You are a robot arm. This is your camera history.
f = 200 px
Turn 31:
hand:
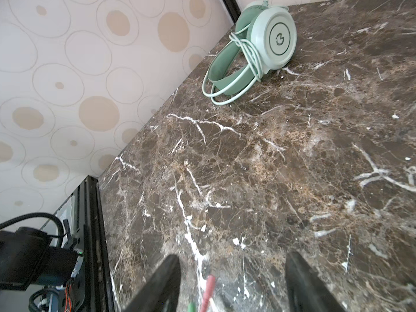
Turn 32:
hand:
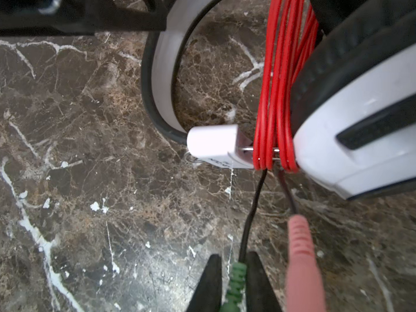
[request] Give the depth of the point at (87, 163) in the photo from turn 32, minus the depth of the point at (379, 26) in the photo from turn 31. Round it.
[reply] -3 inches.
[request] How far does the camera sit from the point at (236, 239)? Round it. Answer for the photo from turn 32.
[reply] Roughly 6 inches.
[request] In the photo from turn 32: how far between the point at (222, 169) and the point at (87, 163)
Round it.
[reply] Roughly 6 inches.
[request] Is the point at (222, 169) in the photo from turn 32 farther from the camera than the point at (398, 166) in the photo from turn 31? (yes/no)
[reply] No.
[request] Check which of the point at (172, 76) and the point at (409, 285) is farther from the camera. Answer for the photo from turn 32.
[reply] The point at (172, 76).
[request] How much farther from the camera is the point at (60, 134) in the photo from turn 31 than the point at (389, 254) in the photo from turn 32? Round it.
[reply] 21 inches.
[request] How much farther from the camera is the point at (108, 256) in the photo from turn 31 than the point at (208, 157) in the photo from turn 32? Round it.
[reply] 12 inches.
